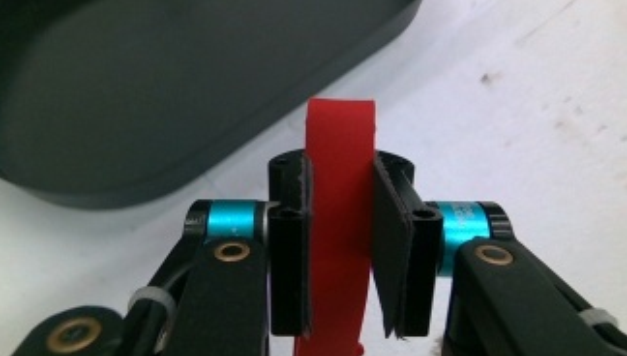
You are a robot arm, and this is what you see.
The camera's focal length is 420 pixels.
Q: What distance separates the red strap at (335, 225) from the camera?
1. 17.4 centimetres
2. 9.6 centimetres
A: 2.
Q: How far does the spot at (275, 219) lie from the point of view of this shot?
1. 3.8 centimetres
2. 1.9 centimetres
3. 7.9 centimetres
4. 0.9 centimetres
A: 3.
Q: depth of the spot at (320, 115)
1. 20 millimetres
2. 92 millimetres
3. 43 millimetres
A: 2.
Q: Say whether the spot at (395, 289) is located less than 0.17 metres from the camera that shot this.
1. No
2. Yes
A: 2.
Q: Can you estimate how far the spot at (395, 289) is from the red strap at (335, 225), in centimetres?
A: 2.1 centimetres.
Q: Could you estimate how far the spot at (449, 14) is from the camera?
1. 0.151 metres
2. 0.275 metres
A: 2.
